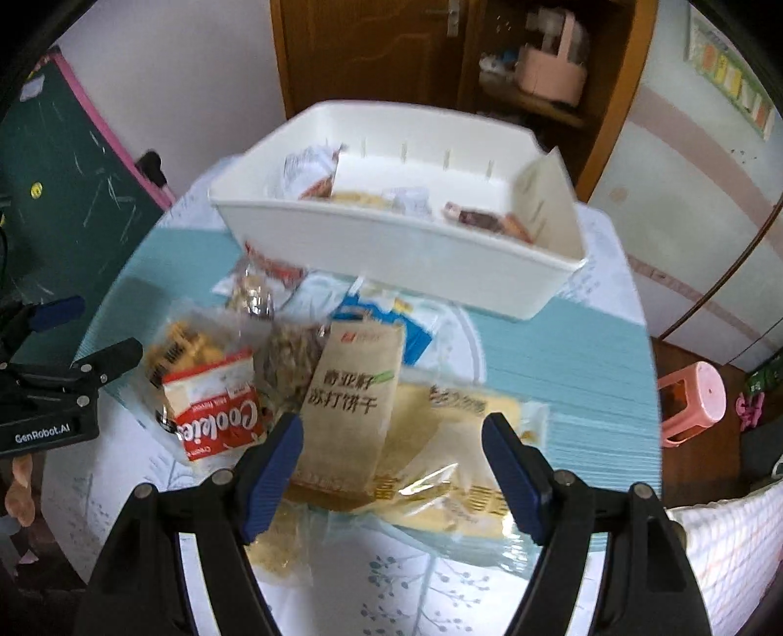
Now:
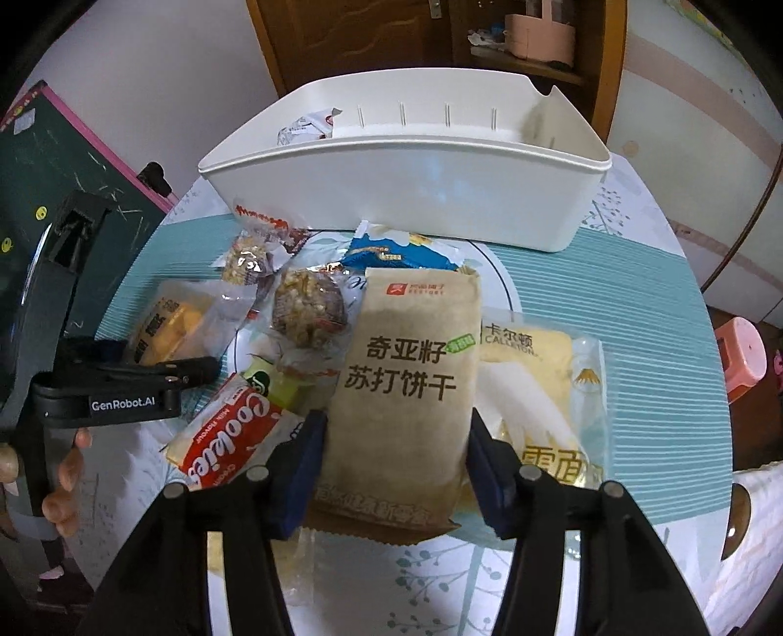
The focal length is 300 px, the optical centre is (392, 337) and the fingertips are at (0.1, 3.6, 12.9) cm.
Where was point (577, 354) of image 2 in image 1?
[521, 418]
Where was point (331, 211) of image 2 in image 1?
[328, 260]
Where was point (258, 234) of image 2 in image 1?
[259, 268]
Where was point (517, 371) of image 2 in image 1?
[472, 430]
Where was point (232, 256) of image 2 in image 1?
[238, 292]
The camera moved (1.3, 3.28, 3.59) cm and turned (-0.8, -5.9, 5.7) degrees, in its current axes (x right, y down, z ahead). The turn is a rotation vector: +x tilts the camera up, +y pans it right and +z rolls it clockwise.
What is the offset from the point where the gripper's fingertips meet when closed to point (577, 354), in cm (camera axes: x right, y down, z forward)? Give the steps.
Match in image 1: (521, 418)
Lens distortion: too large to triangulate
Depth by eye ≈ 15.3 cm
Right of the camera ≈ 11.0 cm
Down from the camera ≈ 1.0 cm
From the fingertips = (right, down, depth) - fingertips = (11.0, 1.0, 15.3) - (0.1, 3.6, 12.9) = (10.9, -2.6, 2.4) cm
Between the fingers? no
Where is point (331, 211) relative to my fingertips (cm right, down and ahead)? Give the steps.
Match in image 1: (328, 260)
Lens distortion: too large to triangulate
Depth by eye ≈ 21.3 cm
Right of the camera ≈ -4.7 cm
Down from the camera ≈ -9.7 cm
From the fingertips = (right, down, depth) - fingertips = (-4.7, -9.7, 21.3) - (0.1, 3.6, 12.9) = (-4.8, -13.3, 8.4) cm
Between the fingers? no
